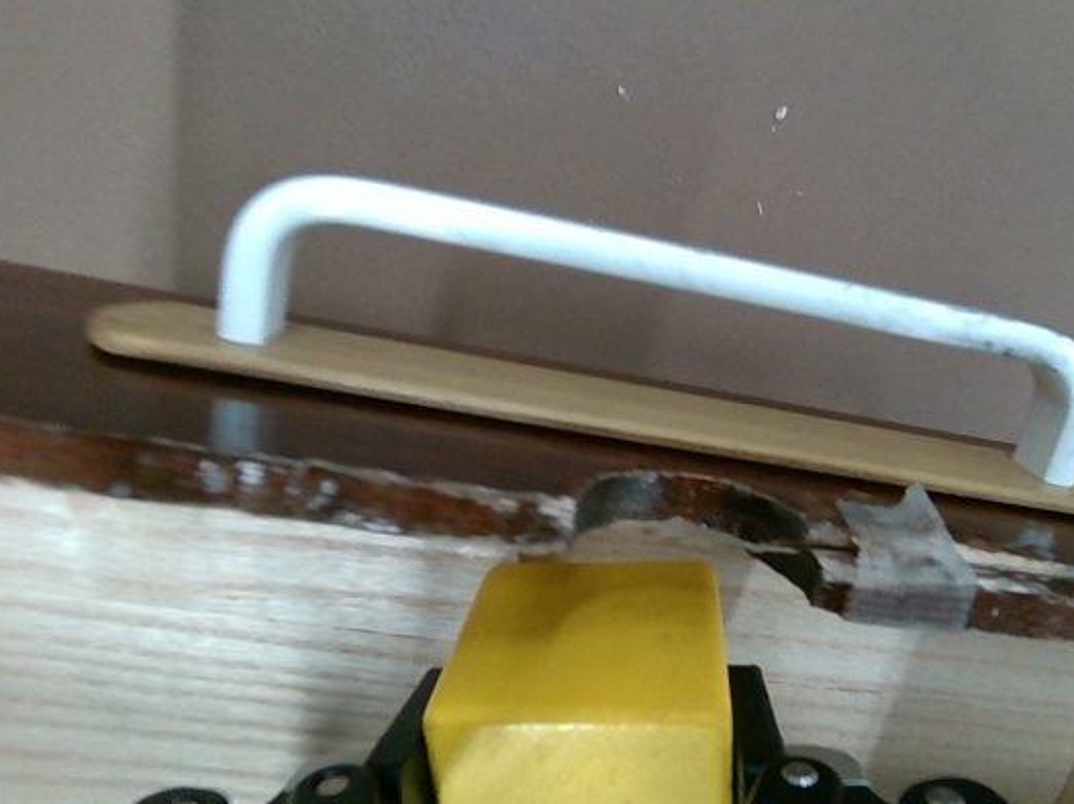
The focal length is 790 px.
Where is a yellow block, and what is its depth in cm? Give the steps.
Pixel: (578, 717)
Edge pixels: (425, 732), (731, 732)
Size in pixels = 731 - 425 = 306 px
Real size: about 4.6 cm
Distance from the camera = focal length * real size / size in pixels = 790 * 4.6 / 306 = 11.9 cm
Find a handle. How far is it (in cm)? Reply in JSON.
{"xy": [293, 207], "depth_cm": 12.3}
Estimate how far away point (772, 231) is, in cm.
27.6
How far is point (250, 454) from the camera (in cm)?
10.3
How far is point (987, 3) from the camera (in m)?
0.255
